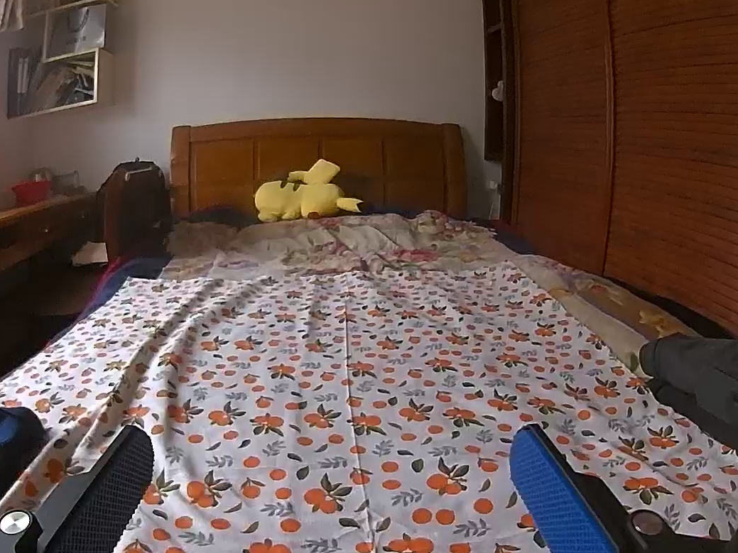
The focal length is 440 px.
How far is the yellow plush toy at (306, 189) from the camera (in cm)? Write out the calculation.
True span ≈ 38.6 cm
Opposite edges: (254, 196), (338, 186)
Span in the image = √((338 - 254)² + (196 - 186)²) = 85 px
Depth = focal length × true span / span in the image = 440 × 38.6 / 85 = 199.8 cm
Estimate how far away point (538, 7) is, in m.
1.360
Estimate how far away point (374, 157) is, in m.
2.126
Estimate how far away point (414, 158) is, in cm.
215.0
